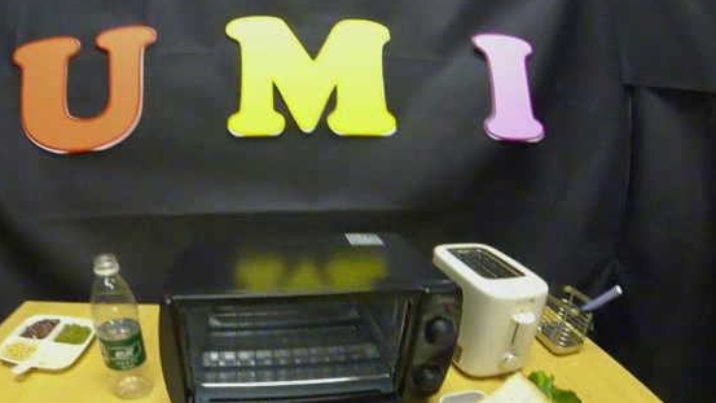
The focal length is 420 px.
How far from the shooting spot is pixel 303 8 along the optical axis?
2.574 ft

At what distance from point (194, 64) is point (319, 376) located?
0.672 m

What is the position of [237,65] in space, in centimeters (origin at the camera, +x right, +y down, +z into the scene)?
(-22.0, -31.3, 75.7)

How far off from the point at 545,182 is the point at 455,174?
265 mm

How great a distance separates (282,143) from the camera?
0.799m

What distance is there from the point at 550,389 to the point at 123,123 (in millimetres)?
832

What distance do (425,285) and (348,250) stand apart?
137 mm

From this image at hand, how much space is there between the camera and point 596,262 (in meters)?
0.979

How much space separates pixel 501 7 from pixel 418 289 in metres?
0.887

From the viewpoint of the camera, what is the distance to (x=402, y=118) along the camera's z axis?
2.844 ft

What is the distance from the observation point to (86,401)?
0.381m

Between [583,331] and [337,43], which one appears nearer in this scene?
[583,331]

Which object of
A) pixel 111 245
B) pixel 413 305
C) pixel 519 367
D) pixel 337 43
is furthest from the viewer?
pixel 337 43

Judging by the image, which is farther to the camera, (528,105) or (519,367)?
(528,105)

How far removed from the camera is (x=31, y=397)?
1.166 feet

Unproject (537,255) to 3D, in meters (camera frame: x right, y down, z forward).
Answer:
(0.459, 0.134, 0.967)

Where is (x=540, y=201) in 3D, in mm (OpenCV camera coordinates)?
(455, -16, 957)

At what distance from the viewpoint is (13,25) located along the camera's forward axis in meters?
0.571

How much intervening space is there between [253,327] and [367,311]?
6.57 inches

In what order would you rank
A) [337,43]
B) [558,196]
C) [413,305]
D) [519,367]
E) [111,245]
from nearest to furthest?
[413,305]
[519,367]
[111,245]
[337,43]
[558,196]

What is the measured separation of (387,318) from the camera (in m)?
0.489

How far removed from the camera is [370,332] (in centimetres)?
54.6

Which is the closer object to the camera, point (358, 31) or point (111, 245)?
point (111, 245)
